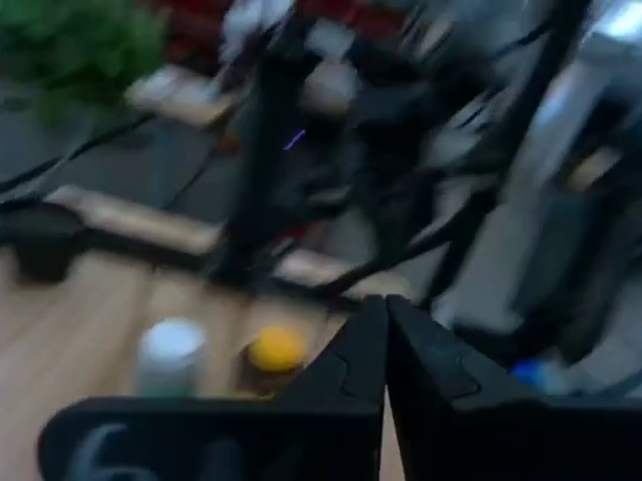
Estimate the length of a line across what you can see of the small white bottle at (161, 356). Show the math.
True size ≈ 6.0 cm
Edges: (138, 354), (200, 361)
Size in pixels = √((200 − 138)² + (361 − 354)²) = 62 px
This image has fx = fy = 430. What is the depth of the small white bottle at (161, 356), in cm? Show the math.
Distance from the camera = focal length × true size / size in pixels = 430 × 6.0 / 62 = 41.6 cm
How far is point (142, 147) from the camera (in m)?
2.176
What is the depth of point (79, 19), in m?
0.456
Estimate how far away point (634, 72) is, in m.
2.665
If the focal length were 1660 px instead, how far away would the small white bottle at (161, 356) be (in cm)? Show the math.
Distance from the camera = focal length × true size / size in pixels = 1660 × 6.0 / 62 = 160.6 cm
